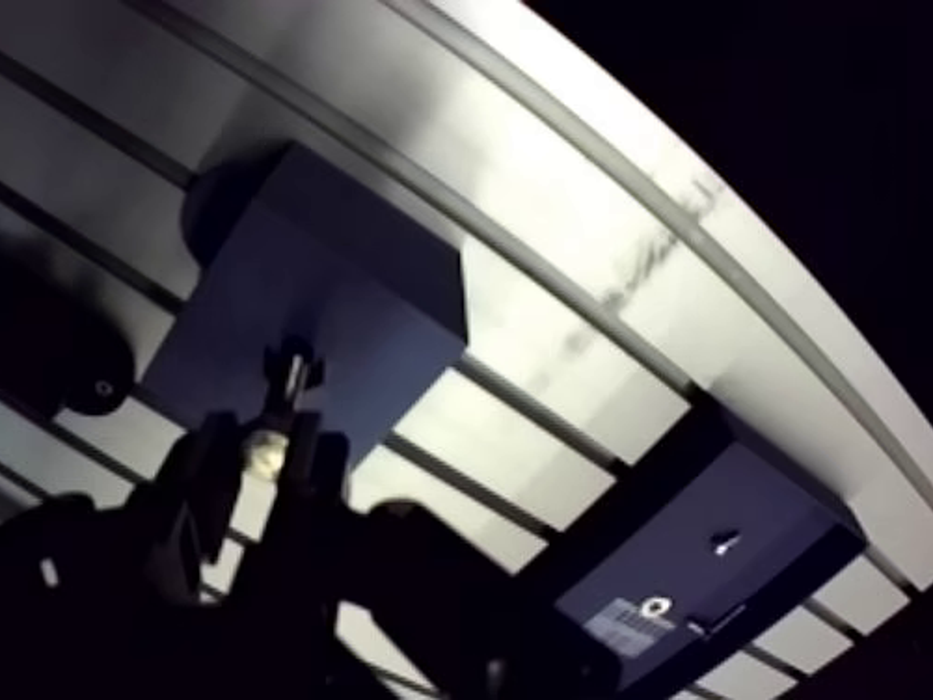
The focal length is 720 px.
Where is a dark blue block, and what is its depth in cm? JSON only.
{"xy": [332, 276], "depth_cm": 19.7}
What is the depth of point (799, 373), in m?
0.282
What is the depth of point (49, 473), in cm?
33.8
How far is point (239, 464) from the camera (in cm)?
17.4
